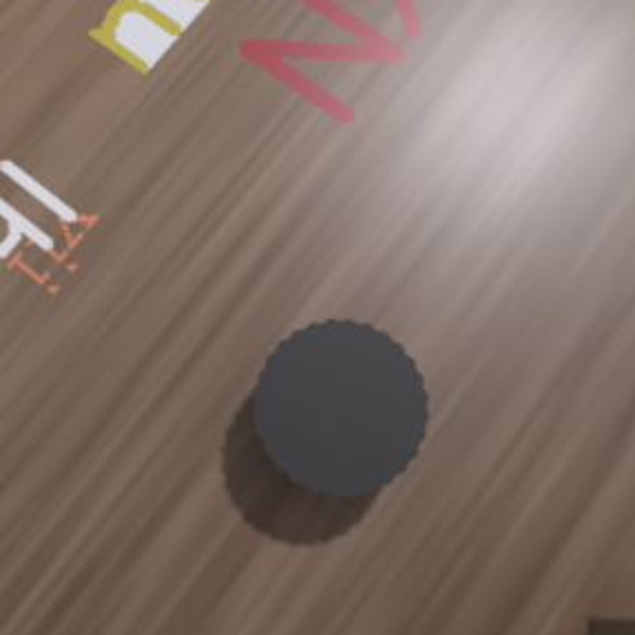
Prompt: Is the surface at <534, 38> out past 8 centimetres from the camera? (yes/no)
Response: Yes.

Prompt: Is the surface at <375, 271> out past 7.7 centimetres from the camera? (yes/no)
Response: Yes.

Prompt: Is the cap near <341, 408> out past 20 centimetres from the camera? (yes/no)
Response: No.

